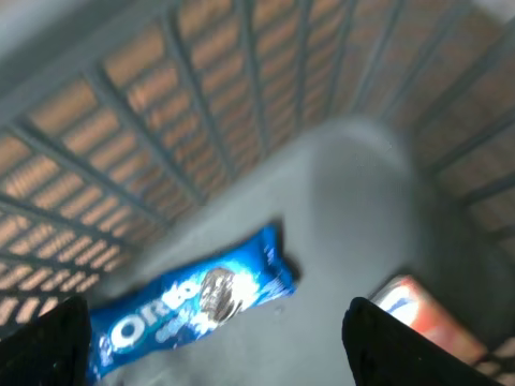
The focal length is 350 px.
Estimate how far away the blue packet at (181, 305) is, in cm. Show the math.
Actual size ≈ 6.1 cm
Edges: (167, 274), (197, 339)
Size in pixels = √((197 − 167)² + (339 − 274)²) = 72 px
Distance from the camera = focal length × actual size / size in pixels = 350 × 6.1 / 72 = 29.7 cm
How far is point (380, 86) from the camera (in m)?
0.274
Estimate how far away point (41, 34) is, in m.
0.111
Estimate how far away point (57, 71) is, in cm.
12.4
